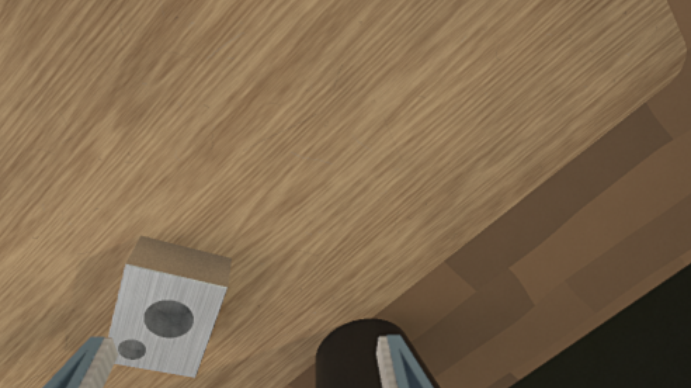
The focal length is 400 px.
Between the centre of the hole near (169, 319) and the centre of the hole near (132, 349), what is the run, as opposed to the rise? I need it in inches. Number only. 1.1
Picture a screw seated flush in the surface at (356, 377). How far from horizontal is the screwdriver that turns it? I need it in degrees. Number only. 7
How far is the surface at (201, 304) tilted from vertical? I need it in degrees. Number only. 90
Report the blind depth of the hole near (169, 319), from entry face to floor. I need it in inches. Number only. 0.7
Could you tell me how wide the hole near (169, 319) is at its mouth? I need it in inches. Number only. 1.0
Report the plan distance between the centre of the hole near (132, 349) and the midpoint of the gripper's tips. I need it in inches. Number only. 3.6
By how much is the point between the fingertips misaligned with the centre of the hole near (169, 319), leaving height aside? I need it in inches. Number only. 2.6
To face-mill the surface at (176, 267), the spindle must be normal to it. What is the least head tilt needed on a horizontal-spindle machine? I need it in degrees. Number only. 1
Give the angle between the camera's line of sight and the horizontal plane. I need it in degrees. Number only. 63
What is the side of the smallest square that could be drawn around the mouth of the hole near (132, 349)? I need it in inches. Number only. 0.5
